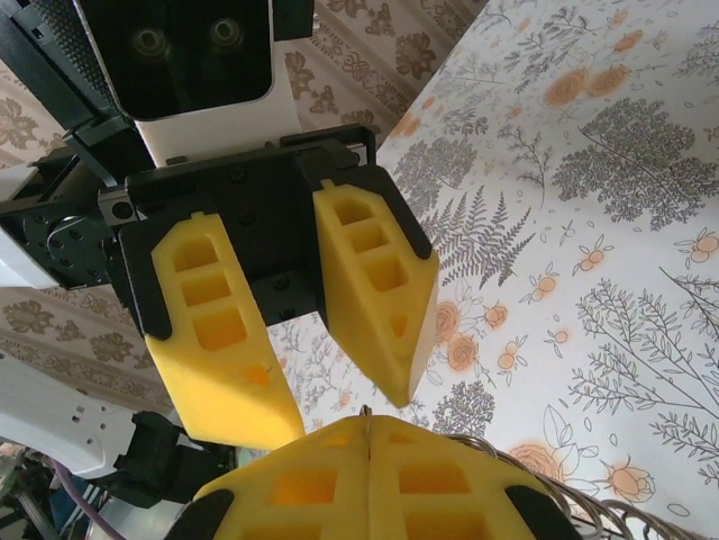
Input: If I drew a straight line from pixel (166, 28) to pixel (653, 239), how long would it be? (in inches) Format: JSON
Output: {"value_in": 10.9}
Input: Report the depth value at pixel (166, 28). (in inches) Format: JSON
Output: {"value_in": 4.2}
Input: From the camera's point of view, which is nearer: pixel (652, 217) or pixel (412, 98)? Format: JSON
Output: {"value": "pixel (652, 217)"}
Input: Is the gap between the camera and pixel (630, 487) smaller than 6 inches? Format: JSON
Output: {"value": false}
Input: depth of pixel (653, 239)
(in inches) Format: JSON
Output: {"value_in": 10.4}
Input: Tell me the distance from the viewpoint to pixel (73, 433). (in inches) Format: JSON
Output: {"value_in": 16.6}
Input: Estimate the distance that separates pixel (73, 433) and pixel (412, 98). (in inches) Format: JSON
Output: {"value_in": 25.2}
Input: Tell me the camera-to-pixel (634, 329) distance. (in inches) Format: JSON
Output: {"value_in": 9.8}
